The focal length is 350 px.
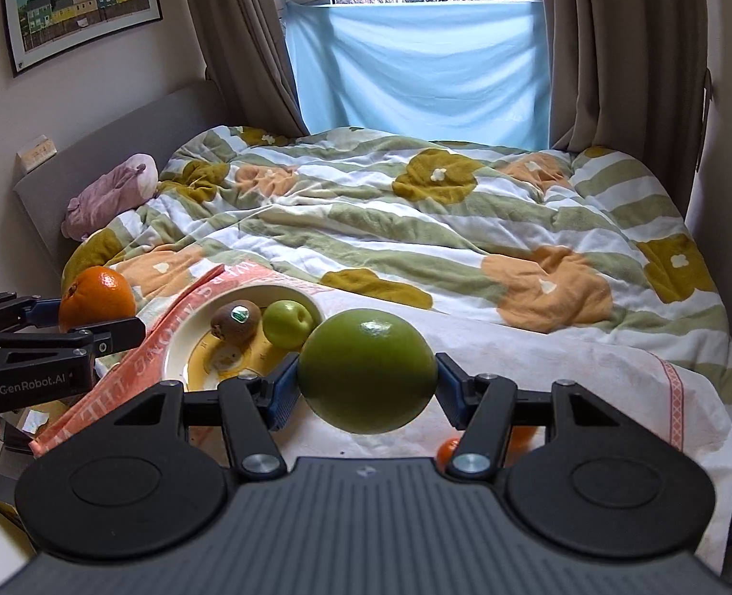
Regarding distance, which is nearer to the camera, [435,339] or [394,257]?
[435,339]

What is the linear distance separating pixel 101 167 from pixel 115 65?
48.1 cm

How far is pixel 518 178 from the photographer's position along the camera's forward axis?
924mm

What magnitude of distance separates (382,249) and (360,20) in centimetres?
110.7

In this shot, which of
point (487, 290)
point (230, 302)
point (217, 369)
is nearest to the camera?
point (217, 369)

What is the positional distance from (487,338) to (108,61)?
1645 mm

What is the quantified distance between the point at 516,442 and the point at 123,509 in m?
0.27

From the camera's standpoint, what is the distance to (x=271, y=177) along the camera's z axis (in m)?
1.11

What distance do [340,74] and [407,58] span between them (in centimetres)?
32.8

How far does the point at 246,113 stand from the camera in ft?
4.91

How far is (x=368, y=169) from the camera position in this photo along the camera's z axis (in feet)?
3.53

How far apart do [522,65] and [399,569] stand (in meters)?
1.51

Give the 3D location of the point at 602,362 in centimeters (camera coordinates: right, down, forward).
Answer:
(25.2, 7.3, 31.9)

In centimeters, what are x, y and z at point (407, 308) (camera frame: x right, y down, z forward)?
(5.1, 1.4, 44.0)

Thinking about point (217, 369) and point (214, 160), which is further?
point (214, 160)

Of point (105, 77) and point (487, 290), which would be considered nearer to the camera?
point (487, 290)

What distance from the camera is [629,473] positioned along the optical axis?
1.77 inches

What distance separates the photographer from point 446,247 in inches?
30.86

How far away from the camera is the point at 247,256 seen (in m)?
0.90

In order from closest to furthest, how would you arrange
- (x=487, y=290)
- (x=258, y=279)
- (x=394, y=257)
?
(x=258, y=279)
(x=487, y=290)
(x=394, y=257)

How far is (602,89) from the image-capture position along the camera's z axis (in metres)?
0.77

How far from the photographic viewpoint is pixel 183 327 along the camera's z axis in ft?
1.30

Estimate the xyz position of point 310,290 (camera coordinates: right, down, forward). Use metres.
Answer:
(-0.078, -0.010, 0.497)
